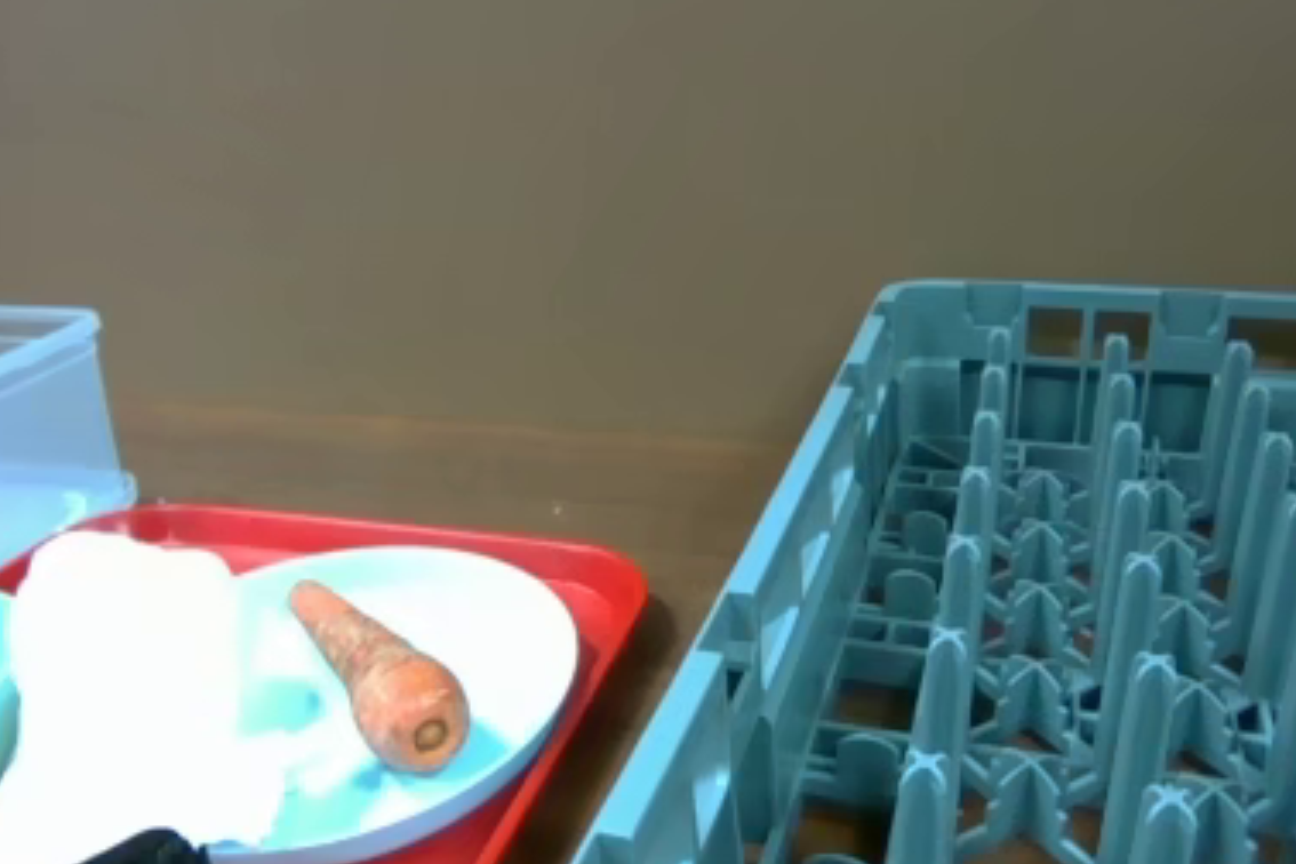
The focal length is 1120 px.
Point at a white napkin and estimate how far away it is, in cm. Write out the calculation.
Position in the image: (138, 759)
Edges: (22, 724), (276, 811)
Apparent span = sqrt((276 - 22)^2 + (811 - 724)^2) = 268 px
Real span: about 8.0 cm
Distance = focal length * real span / apparent span = 1120 * 8.0 / 268 = 33.4 cm
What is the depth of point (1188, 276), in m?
0.55
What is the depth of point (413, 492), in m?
0.60
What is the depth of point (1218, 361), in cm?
54.2
